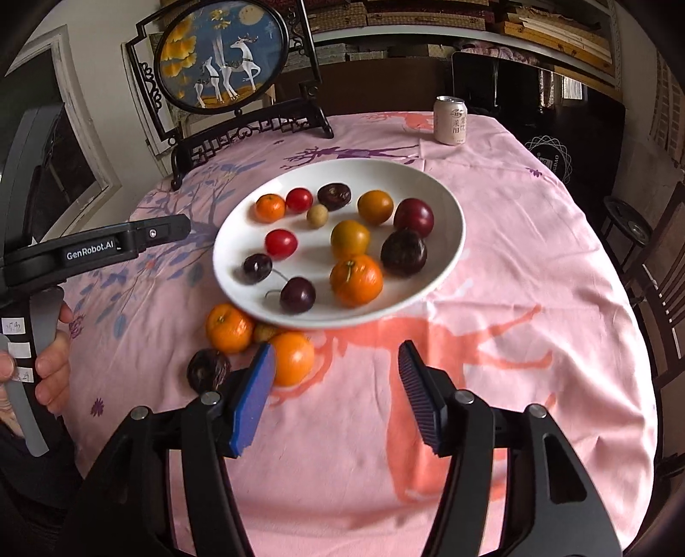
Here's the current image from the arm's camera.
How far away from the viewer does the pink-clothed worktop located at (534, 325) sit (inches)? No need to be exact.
~7 inches.
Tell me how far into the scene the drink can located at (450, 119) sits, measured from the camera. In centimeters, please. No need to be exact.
~38 centimeters.
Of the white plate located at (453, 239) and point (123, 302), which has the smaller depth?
The white plate located at (453, 239).
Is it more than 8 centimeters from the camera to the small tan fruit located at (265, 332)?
Yes.
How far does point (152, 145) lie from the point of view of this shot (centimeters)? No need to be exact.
~109 centimeters.
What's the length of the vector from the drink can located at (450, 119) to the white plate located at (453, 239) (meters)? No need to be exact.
~0.32 meters.
